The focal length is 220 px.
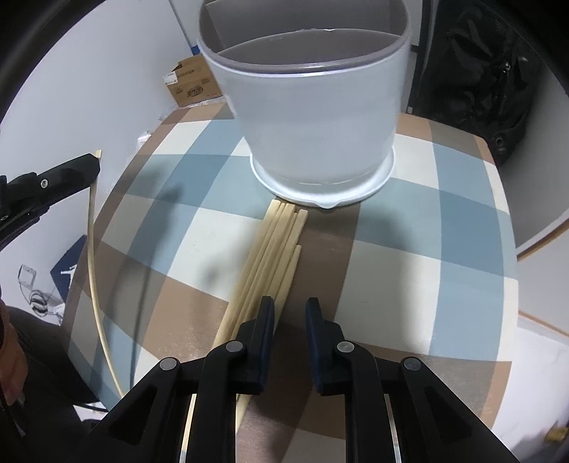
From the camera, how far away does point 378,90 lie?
0.071 meters

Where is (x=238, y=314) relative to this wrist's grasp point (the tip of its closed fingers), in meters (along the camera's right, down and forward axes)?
(-0.034, 0.006, 0.002)

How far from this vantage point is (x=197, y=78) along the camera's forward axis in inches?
27.58

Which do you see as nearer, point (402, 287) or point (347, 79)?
point (347, 79)

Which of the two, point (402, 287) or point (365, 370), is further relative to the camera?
point (402, 287)

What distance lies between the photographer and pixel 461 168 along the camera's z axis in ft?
0.491

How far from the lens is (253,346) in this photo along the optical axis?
0.082m

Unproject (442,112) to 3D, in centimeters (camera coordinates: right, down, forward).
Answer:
(23.7, -21.0, 23.4)

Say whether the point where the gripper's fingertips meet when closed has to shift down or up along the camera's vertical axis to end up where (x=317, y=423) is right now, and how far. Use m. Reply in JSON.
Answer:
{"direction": "down", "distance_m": 0.067}

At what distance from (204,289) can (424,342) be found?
14.8 centimetres

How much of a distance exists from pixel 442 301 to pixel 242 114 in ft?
0.525

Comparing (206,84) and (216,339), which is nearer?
(216,339)

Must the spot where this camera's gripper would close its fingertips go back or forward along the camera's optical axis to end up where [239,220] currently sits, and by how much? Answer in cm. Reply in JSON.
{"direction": "forward", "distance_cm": 3.2}

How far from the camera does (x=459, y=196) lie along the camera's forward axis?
0.459 ft

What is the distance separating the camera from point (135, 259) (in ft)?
0.536

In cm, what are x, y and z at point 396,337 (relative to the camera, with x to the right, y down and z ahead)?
(6.3, 5.3, 11.1)

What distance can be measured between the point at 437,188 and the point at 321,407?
0.179 metres

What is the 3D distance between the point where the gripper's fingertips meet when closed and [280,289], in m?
0.013

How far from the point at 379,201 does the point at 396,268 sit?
0.052m

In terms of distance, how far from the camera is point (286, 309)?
0.129 metres

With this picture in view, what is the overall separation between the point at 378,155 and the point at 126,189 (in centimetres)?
27.1

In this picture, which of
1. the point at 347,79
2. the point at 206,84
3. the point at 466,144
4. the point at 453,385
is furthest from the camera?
the point at 206,84

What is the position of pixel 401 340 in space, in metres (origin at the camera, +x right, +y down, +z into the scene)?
(0.066, 0.056, 0.110)

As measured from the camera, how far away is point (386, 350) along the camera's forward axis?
0.358 feet

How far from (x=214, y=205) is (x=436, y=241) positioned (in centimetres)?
17.4

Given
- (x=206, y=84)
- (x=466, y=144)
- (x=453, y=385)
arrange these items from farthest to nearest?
1. (x=206, y=84)
2. (x=466, y=144)
3. (x=453, y=385)

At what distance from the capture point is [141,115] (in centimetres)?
70.9
